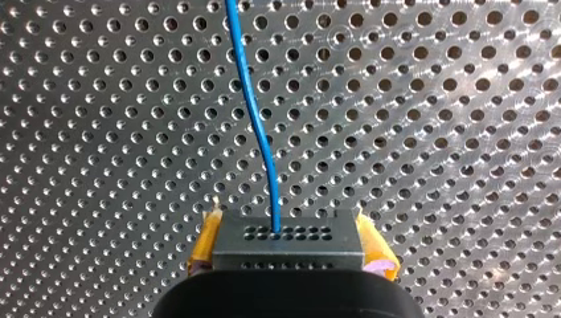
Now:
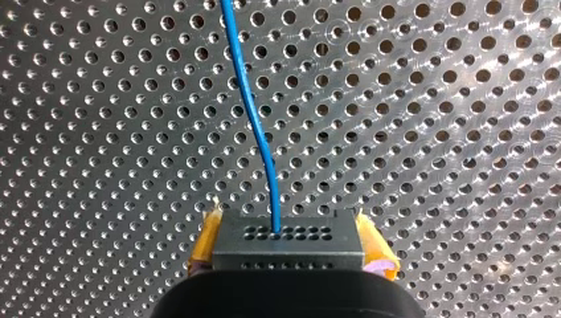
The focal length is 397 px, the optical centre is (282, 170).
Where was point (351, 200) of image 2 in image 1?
[349, 204]
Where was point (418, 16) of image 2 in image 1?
[420, 24]
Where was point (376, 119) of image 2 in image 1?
[376, 125]
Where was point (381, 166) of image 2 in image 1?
[380, 171]
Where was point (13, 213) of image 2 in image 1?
[10, 210]
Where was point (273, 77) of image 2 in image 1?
[274, 80]
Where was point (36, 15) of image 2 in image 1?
[39, 13]
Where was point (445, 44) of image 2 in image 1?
[446, 52]
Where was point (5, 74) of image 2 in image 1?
[6, 71]
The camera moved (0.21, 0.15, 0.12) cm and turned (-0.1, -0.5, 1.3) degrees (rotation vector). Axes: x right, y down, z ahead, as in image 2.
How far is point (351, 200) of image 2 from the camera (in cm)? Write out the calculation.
Match in image 1: (349, 204)
Lens distortion: small
Without the rotation = (349, 204) rotated by (0.1, 0.5, -1.3) degrees = (353, 202)
Disparity in x = 353 - 351 = 2 px, too small to triangulate
Estimated depth ~ 30.2 cm
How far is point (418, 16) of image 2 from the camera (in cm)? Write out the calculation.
Match in image 1: (420, 24)
Lens distortion: small
Without the rotation = (420, 24) rotated by (0.1, 0.5, -1.3) degrees = (421, 20)
Disparity in y = 20 - 16 = 4 px, too small to triangulate
Estimated depth ~ 24.3 cm
